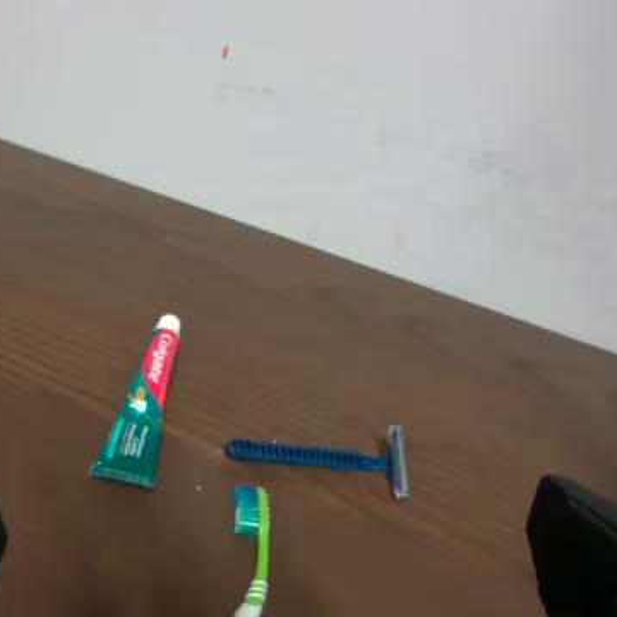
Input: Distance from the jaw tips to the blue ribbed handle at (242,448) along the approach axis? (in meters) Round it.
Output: approximately 0.19 m
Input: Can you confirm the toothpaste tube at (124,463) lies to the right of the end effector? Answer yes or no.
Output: no
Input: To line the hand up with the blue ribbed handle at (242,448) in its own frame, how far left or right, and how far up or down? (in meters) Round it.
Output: left 0.01 m, down 0.15 m
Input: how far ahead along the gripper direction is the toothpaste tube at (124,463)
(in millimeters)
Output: approximately 159 mm
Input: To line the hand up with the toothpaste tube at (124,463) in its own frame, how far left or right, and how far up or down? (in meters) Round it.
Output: left 0.07 m, down 0.13 m
